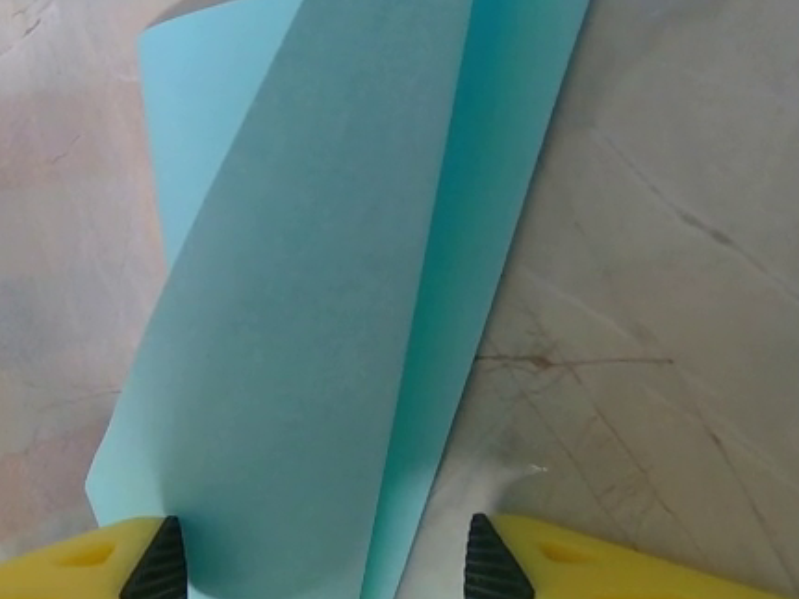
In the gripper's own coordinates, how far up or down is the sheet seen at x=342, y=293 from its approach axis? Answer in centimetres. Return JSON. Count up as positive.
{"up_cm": 3.4}

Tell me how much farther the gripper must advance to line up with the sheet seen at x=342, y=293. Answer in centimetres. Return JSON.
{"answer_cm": 0.6}

